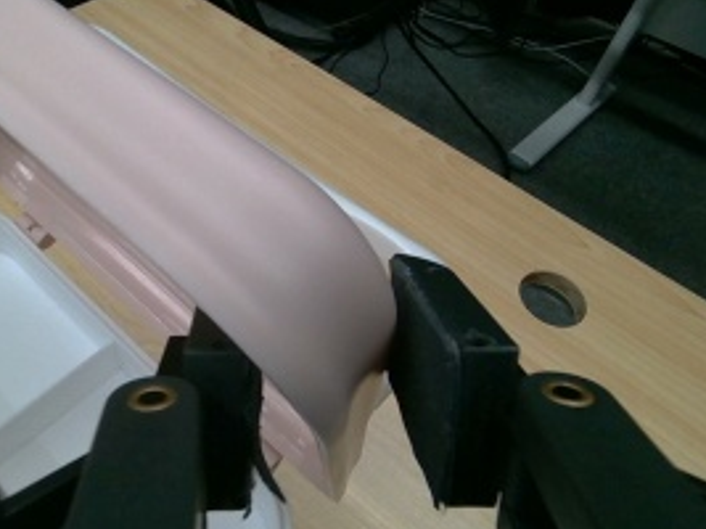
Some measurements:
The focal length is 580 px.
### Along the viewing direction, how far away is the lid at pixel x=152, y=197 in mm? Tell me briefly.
Its depth is about 73 mm.

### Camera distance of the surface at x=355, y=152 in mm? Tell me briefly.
I'd say 507 mm.

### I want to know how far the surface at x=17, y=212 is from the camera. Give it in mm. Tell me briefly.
It's 403 mm away.

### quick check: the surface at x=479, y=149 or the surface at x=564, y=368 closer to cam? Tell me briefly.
The surface at x=564, y=368, it seems.

